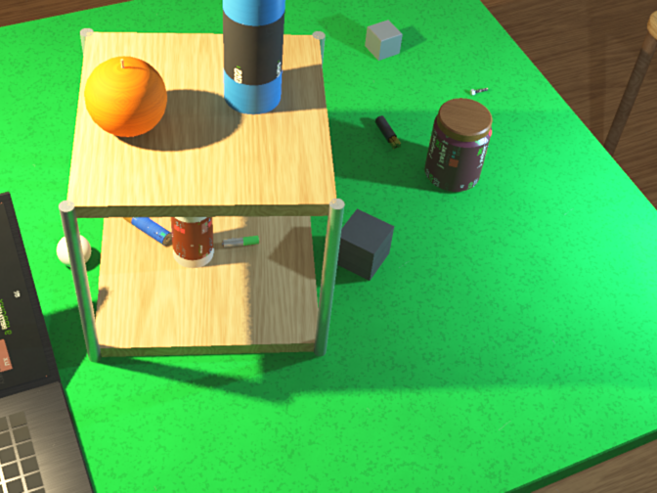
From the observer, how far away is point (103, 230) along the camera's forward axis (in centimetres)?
127.9

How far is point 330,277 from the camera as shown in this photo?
106.8 cm

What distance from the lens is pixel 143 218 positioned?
1.25m

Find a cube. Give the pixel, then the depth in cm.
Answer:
[383, 40], 149.9 cm

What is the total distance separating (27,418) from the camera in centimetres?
109.2

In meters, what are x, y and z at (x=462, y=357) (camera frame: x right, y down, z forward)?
(0.158, 0.130, 1.195)

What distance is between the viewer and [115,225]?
126.3 cm

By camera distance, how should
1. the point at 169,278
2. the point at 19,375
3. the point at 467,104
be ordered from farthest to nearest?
1. the point at 467,104
2. the point at 169,278
3. the point at 19,375

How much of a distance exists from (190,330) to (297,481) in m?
0.22

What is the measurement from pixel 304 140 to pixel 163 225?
0.30 m

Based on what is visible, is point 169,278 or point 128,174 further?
point 169,278

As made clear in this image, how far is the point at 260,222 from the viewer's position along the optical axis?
1283mm

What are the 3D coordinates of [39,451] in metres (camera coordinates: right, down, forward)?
(-0.301, 0.213, 1.068)

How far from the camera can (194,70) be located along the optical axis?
1098 mm

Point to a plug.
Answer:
(387, 132)

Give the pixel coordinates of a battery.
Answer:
[240,242]

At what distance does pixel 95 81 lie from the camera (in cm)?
98.1

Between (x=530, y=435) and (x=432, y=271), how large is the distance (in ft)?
0.81

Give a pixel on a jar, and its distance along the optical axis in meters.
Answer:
(459, 145), 1.293 meters

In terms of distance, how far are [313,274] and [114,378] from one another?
264 mm
